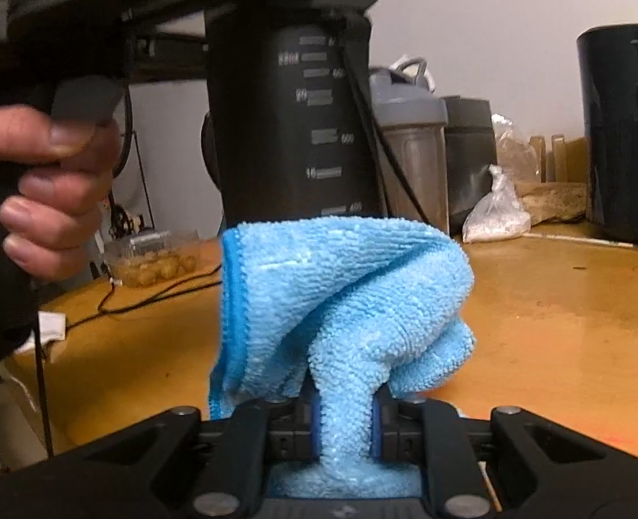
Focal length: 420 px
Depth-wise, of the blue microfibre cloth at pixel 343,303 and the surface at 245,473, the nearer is the surface at 245,473.
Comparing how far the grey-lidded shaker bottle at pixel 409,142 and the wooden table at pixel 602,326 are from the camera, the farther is the grey-lidded shaker bottle.
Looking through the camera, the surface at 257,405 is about nine centimetres away.
